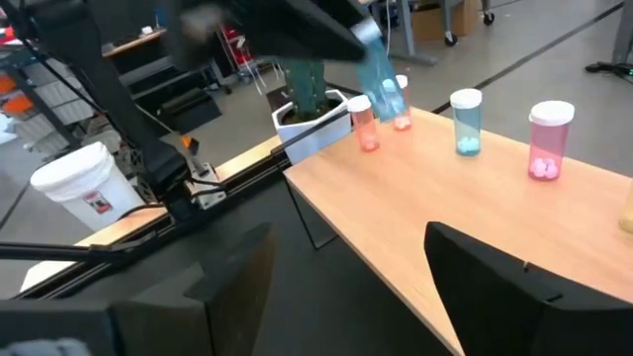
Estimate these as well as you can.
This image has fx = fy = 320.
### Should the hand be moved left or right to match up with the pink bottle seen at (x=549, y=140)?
Confirmed: right.

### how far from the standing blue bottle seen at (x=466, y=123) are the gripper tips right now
Roughly 24.4 centimetres.

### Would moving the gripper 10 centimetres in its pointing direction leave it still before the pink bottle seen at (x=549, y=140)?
Yes

